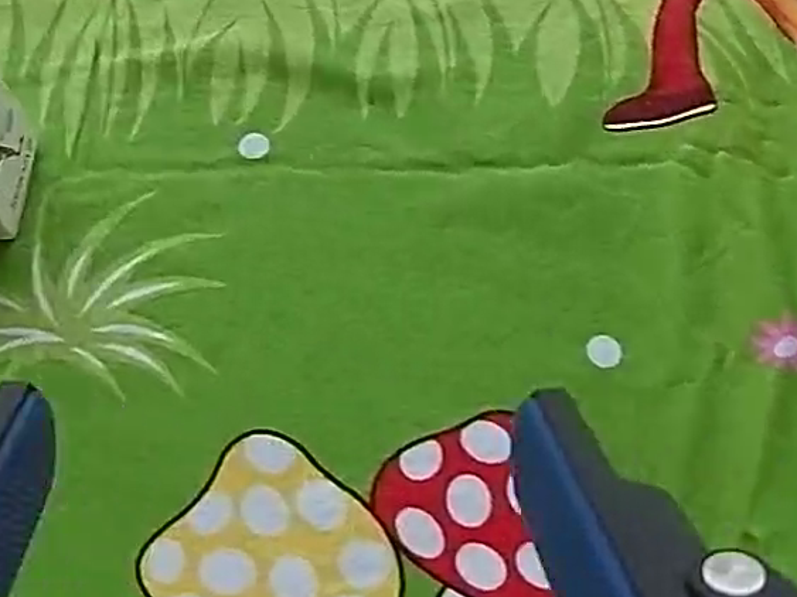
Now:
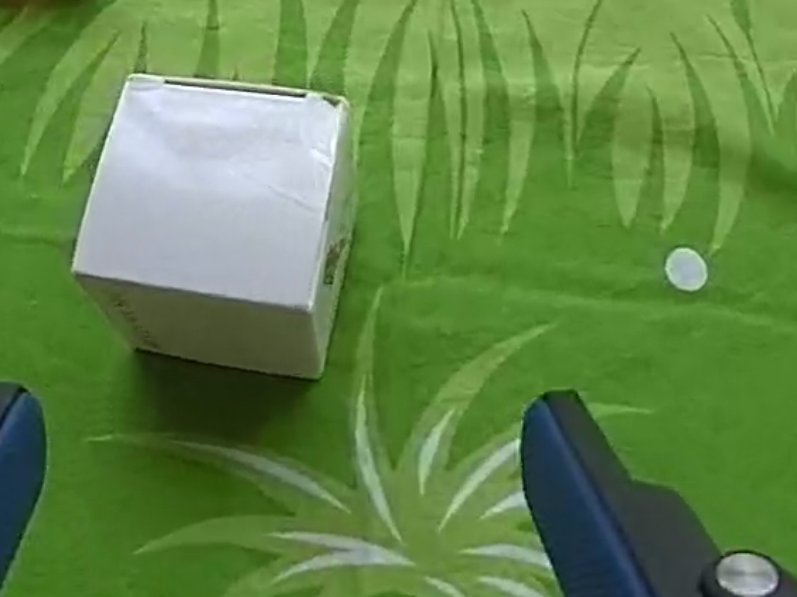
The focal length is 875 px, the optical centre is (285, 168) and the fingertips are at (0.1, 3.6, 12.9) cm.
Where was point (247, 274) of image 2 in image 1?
out of view
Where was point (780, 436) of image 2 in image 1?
[323, 244]
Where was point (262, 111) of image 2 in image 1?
out of view
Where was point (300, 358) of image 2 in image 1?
out of view
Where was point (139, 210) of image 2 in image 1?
out of view
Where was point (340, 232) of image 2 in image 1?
out of view
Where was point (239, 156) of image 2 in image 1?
out of view
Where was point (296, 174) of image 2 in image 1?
out of view
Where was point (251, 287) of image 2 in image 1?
out of view
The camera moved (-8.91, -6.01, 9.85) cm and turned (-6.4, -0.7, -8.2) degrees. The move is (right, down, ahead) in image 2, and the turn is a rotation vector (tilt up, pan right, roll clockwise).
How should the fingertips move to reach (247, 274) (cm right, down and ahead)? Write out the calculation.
Match in image 1: out of view, so can't triangulate
Depth ≈ 13.5 cm
Right of the camera = (x - centre x) · depth / focal length = (247 - 285) · 13.5 / 875 = -0.6 cm
Down from the camera = (y - centre y) · depth / focal length = (274 - 168) · 13.5 / 875 = 1.6 cm
From the fingertips = (right, down, depth) - fingertips = (-0.6, 1.6, 13.5) - (0.1, 3.6, 12.9) = (-0.7, -2.0, 0.6) cm
Between the fingers? maybe
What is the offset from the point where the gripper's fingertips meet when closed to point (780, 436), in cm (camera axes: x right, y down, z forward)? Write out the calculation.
Match in image 1: (323, 244)
Lens distortion: too large to triangulate
Depth ≈ 15.3 cm
Right of the camera ≈ 10.2 cm
Down from the camera ≈ 5.5 cm
From the fingertips = (right, down, depth) - fingertips = (10.2, 5.5, 15.3) - (0.1, 3.6, 12.9) = (10.1, 1.9, 2.4) cm
Between the fingers? no
